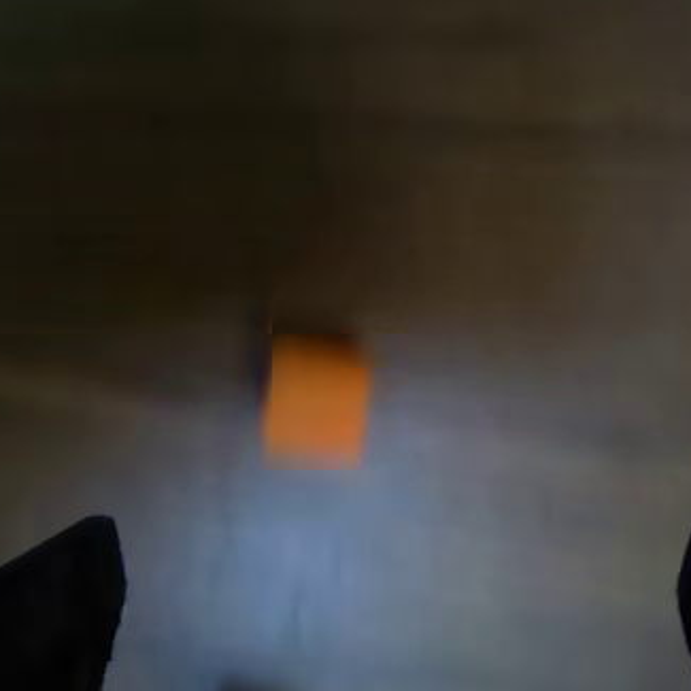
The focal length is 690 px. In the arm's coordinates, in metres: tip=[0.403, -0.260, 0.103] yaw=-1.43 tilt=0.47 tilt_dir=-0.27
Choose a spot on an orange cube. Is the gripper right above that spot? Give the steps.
Orange cube: at (313, 398)
Where the gripper would land: (350, 435)
Error right in the picture ≈ -0.009 m
Error up in the picture ≈ 0.010 m
Picture right, in the arm's axes = (cos(yaw), sin(yaw)) = (cos(-1.43), sin(-1.43)) = (0.140, -0.990)
Picture up, in the arm's axes = (-sin(yaw), cos(yaw)) = (0.990, 0.140)
Move = error right · picture right + error up · picture up = -0.009 · (0.140, -0.990) + 0.010 · (0.990, 0.140) = (0.009, 0.010) m
Goal = tip + move = (0.403, -0.260) + (0.009, 0.010) = (0.412, -0.250) m
Length of the move = √(0.009² + 0.010²) = 0.013 m
Lined up (within 0.02 m)? 0.013 < 0.02, so yes
